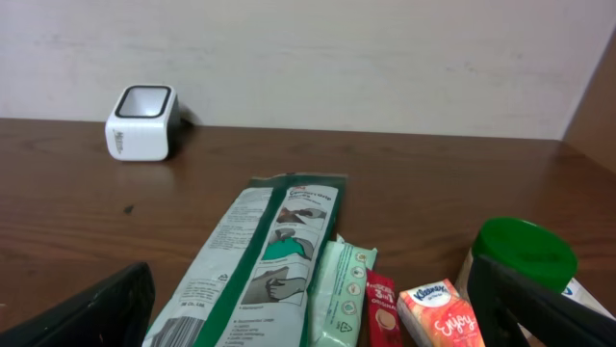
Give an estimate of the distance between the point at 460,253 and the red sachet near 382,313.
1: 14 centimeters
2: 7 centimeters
1
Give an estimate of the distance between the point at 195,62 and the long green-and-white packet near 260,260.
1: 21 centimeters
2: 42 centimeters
2
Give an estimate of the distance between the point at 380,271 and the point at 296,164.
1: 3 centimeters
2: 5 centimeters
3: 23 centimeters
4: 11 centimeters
3
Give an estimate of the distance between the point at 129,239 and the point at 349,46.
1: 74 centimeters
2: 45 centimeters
2
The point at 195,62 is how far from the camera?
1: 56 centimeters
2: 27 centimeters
1
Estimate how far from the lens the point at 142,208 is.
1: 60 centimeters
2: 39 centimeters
2
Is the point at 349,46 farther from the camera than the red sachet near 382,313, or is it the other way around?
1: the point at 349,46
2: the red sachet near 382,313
1
